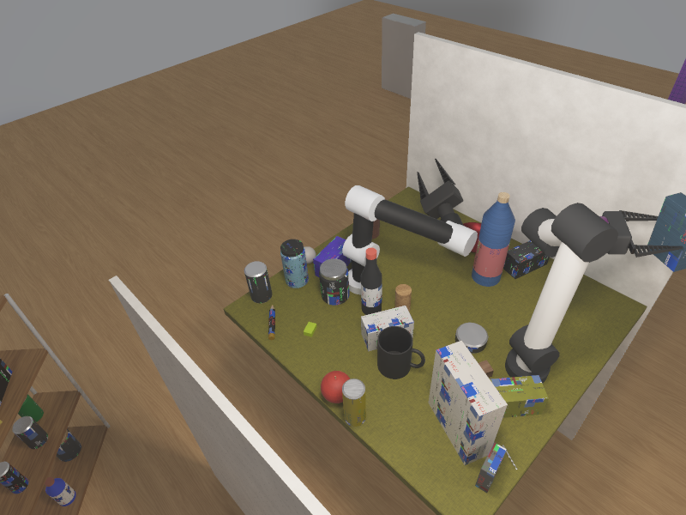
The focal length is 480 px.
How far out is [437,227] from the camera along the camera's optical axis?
1.29 m

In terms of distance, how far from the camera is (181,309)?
8.376 ft

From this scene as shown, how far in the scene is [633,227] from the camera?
1.30 m

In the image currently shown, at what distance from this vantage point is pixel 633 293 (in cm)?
140.1

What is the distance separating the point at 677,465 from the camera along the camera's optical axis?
184.9cm

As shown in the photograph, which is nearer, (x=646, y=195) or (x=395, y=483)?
(x=646, y=195)

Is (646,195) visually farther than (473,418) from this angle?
Yes

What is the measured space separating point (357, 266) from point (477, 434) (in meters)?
0.60

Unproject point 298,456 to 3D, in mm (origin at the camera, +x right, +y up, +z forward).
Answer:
(-179, -805, 1944)

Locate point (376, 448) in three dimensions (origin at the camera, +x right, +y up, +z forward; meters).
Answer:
(0.079, -0.445, 1.118)

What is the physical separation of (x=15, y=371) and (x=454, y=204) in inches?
60.87

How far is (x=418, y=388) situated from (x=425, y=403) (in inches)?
1.82

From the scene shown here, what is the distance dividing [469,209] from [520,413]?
77.8cm

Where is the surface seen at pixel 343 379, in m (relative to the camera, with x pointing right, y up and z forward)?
(0.001, -0.300, 1.176)

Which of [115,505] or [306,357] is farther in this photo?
[115,505]

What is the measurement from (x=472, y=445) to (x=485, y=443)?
41mm

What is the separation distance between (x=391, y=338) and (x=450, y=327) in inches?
7.93

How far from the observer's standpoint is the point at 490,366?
1.23 m

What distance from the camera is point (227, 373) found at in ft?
7.37

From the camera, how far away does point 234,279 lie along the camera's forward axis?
270.0 cm

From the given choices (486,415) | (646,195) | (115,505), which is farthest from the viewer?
(115,505)

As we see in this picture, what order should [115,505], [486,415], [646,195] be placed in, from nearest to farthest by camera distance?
[486,415]
[646,195]
[115,505]

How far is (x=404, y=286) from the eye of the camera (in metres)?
1.37
